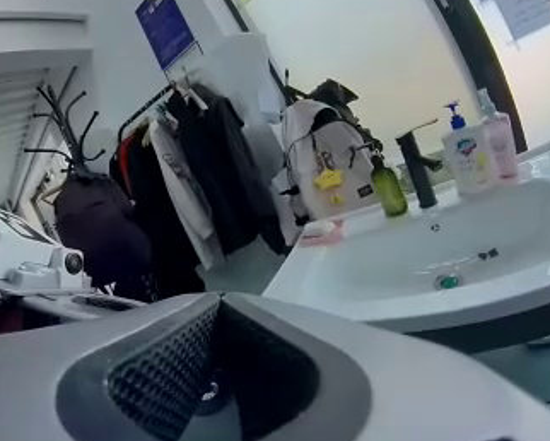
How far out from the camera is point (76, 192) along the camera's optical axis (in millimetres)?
802

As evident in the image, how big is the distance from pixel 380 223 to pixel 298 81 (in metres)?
1.029

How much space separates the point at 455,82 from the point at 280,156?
922mm

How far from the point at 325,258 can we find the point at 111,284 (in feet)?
2.615

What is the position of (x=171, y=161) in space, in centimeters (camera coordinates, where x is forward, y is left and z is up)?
(100.0, 43.0, 24.0)

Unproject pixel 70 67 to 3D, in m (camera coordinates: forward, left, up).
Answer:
(1.520, 1.723, 1.261)

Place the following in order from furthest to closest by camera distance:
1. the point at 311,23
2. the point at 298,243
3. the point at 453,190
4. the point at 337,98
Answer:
1. the point at 311,23
2. the point at 337,98
3. the point at 298,243
4. the point at 453,190

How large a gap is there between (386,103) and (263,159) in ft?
2.272

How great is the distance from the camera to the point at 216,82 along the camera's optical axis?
97.8cm

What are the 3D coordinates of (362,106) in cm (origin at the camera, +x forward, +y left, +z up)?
(124.9, -47.3, 56.9)

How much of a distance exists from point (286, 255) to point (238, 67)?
0.813 m

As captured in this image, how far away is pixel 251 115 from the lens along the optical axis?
0.956 metres

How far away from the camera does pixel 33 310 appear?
0.351 feet

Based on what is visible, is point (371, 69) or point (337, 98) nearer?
point (337, 98)

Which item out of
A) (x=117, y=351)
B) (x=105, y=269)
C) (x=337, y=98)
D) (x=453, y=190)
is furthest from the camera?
(x=337, y=98)

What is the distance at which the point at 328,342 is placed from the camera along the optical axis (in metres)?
0.079

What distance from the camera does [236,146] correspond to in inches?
38.52

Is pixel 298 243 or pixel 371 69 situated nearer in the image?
pixel 298 243

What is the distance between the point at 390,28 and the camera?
101.9cm

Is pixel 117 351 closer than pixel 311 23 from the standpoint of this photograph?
Yes

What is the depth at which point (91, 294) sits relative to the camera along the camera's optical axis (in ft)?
0.525

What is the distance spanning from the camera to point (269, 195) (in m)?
1.040

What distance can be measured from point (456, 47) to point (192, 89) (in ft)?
4.057
